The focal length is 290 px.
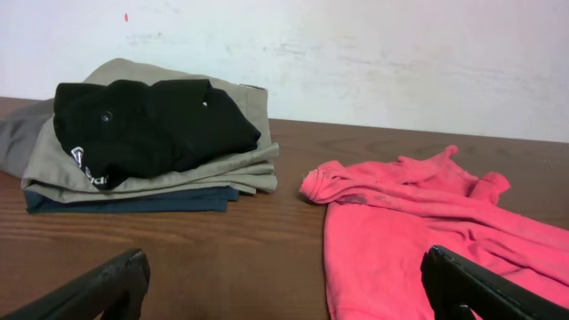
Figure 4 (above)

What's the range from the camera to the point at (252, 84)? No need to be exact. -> About 23 inches from the camera.
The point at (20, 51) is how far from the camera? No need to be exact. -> Roughly 20 inches from the viewpoint.
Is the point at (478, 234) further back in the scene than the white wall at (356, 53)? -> Nope
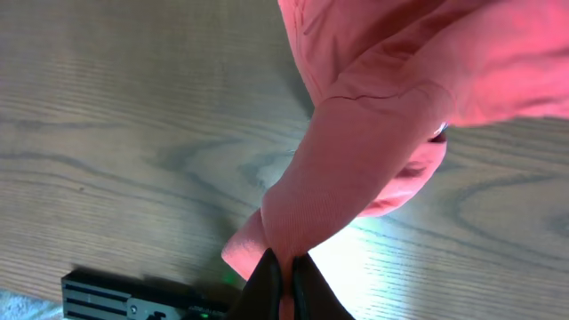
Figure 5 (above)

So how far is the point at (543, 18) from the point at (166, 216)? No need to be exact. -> Straight line: 16 inches.
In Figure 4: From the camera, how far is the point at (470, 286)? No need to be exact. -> Somewhere near 3 inches.
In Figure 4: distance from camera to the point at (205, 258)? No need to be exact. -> Around 12 inches.
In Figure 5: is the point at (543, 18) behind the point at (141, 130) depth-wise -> Nope
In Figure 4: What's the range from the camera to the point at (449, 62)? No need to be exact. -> It's 23 inches away.
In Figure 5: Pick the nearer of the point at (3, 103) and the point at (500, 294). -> I'd say the point at (500, 294).
